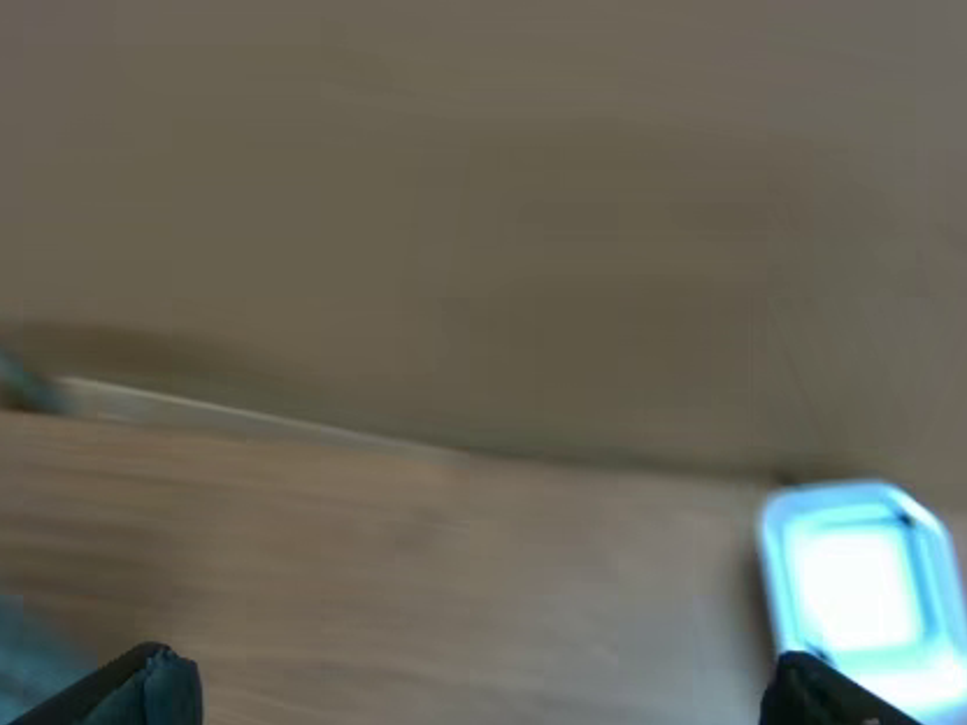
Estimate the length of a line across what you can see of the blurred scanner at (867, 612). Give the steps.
Physical size ≈ 10.4 cm
Edge pixels: (773, 632), (966, 592)
Size in pixels = √((966 - 773)² + (632 - 592)²) = 197 px
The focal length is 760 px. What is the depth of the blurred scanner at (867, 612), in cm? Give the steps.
Distance from the camera = focal length · physical size / size in pixels = 760 · 10.4 / 197 = 40.1 cm
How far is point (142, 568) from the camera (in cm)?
57.0
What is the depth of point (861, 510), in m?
0.42
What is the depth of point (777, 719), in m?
0.09
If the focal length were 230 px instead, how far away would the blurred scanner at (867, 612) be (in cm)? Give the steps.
Distance from the camera = focal length · physical size / size in pixels = 230 · 10.4 / 197 = 12.1 cm
